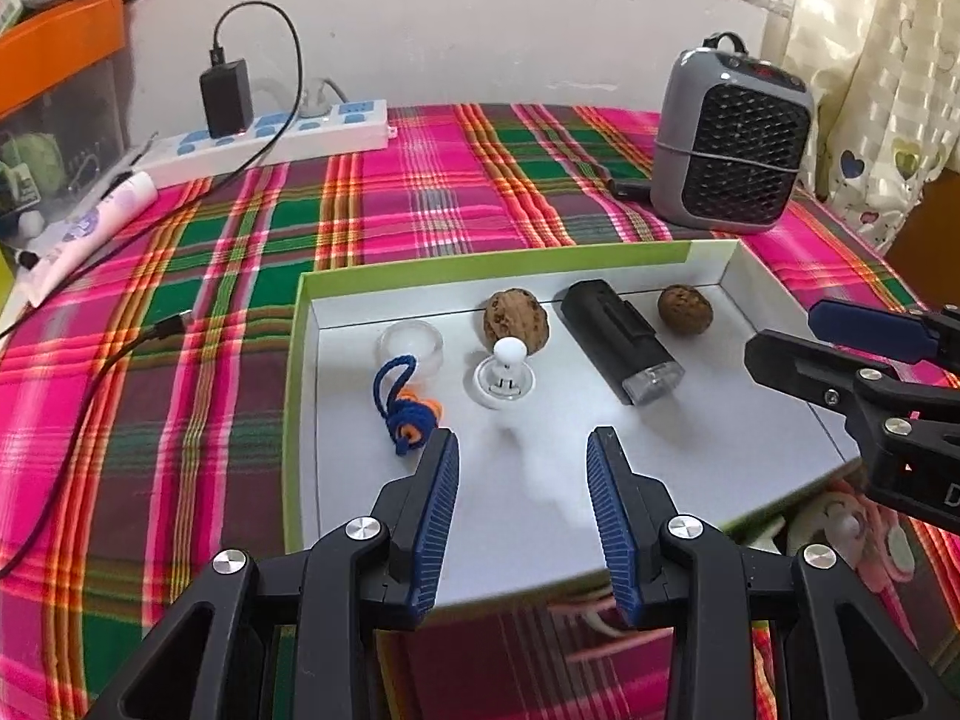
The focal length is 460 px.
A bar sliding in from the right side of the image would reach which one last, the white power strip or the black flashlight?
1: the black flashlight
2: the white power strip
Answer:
2
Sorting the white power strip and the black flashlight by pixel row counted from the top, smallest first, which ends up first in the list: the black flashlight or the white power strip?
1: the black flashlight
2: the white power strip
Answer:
2
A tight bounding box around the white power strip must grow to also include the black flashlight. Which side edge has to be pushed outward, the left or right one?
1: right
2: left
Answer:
1
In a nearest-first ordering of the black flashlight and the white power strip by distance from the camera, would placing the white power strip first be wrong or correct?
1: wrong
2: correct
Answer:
1
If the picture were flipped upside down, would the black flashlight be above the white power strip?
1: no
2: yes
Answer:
2
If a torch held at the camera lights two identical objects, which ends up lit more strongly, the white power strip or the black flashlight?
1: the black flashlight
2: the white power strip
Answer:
1
